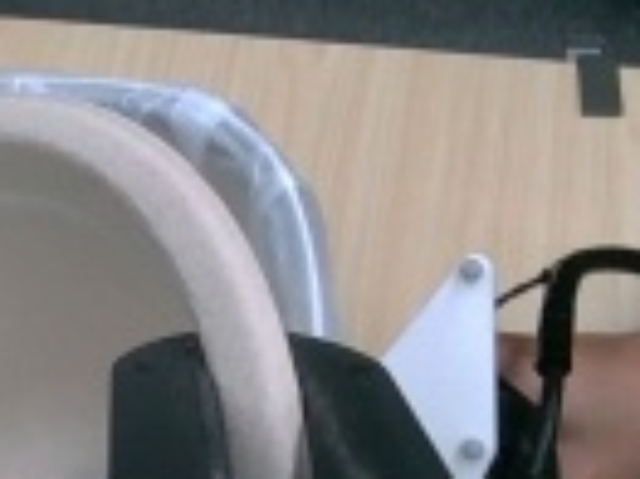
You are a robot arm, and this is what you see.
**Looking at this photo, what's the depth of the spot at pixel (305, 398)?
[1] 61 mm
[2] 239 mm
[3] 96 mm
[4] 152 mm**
[3]

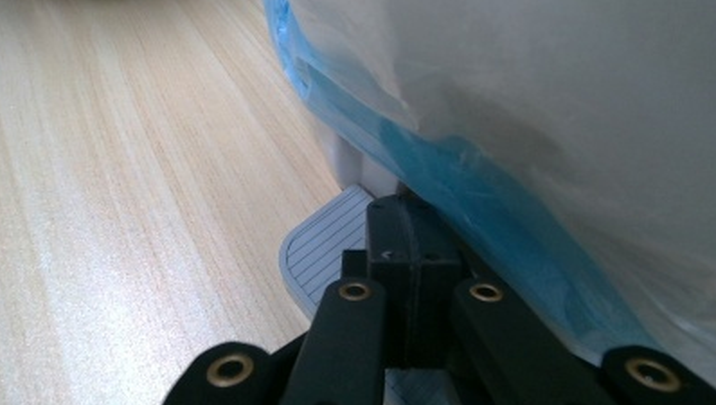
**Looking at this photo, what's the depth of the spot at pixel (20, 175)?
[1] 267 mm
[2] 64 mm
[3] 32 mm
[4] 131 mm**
[4]

